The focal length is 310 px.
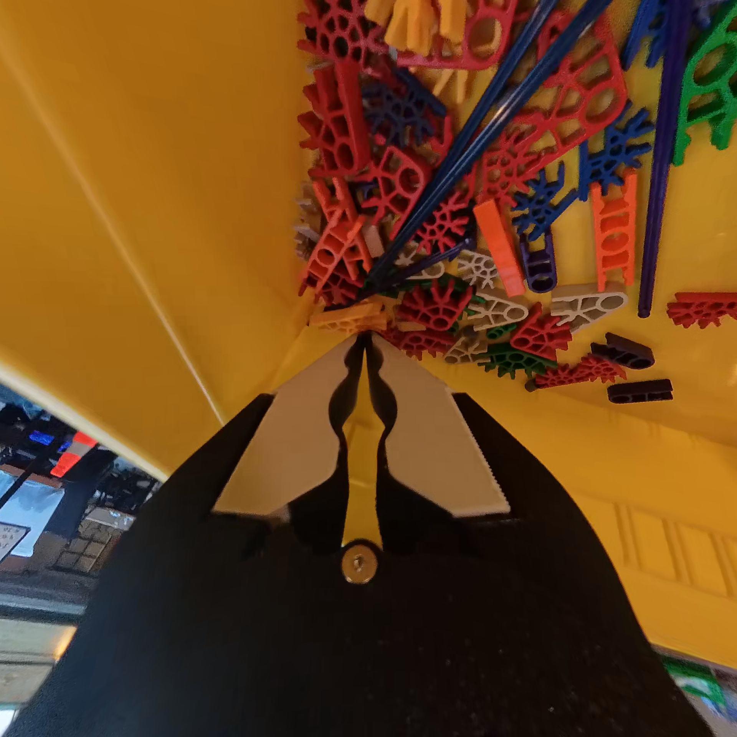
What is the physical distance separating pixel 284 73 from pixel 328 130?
0.051 feet

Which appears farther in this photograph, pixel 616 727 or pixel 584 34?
pixel 584 34

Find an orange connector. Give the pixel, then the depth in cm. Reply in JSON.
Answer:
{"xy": [349, 318], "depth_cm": 14.0}

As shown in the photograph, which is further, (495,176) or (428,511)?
(495,176)

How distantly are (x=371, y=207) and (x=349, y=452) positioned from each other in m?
0.102

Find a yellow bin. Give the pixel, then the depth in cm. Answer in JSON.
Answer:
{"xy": [139, 199], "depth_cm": 5.3}

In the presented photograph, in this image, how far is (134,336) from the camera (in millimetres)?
63

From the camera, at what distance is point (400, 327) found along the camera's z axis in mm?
147

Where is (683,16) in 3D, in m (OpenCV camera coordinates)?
(0.061, -0.068, 0.060)

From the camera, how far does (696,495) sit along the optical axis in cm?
15.4

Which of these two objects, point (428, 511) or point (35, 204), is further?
point (428, 511)

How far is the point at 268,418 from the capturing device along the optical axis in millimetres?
87

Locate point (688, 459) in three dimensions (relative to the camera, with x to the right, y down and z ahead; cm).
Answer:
(16.8, 4.8, 16.3)

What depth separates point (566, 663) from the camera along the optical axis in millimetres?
42

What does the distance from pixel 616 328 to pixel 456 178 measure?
95mm

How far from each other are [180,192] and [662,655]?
1857mm

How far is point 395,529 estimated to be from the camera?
0.393 feet

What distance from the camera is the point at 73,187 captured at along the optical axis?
0.043 metres

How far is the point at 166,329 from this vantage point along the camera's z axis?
0.231 ft
